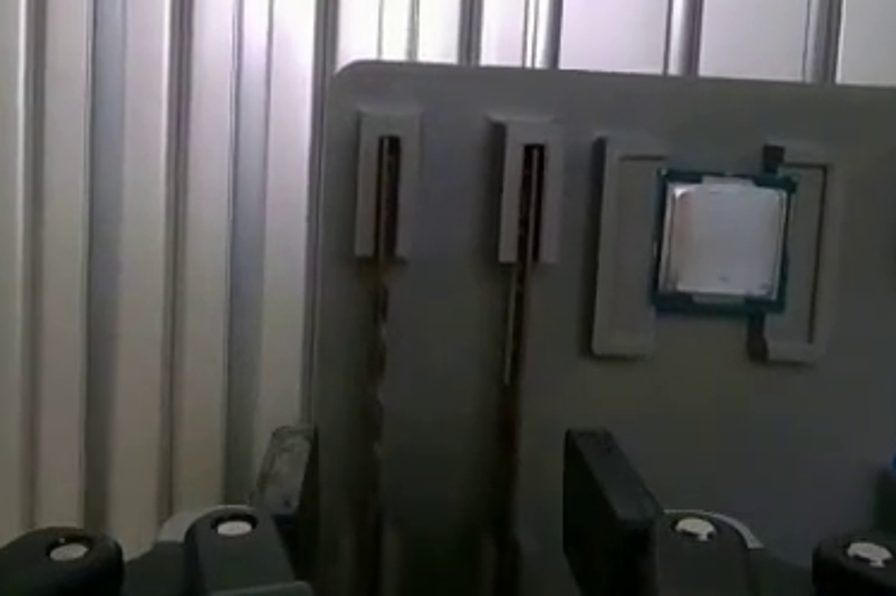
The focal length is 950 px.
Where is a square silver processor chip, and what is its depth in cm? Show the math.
Pixel: (724, 221)
Opposite edges: (717, 306), (729, 175)
Span in the image = √((729 - 717)² + (306 - 175)²) = 132 px
Real span ≈ 3.5 cm
Depth = focal length · real span / span in the image = 950 · 3.5 / 132 = 25.2 cm
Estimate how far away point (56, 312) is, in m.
0.267
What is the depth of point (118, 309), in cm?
26.7
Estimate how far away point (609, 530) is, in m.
0.121
